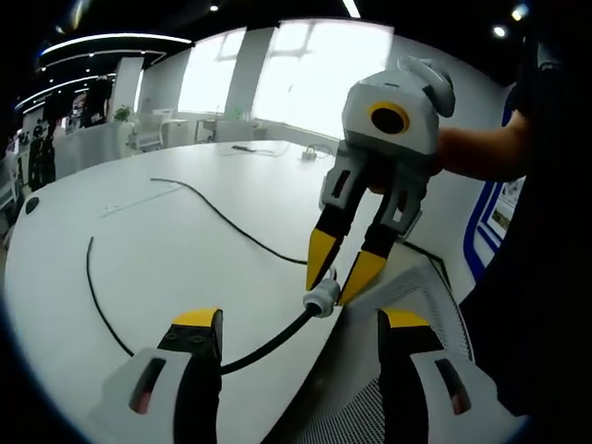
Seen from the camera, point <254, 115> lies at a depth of 9 ft.
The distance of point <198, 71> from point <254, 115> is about 7 ft.
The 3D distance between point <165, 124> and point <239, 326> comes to 12 ft.
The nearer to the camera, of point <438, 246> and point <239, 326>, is point <239, 326>.
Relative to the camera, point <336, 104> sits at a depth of 7 ft.
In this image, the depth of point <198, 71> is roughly 10 ft.
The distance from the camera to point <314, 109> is 8 ft.
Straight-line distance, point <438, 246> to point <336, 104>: 8 ft.
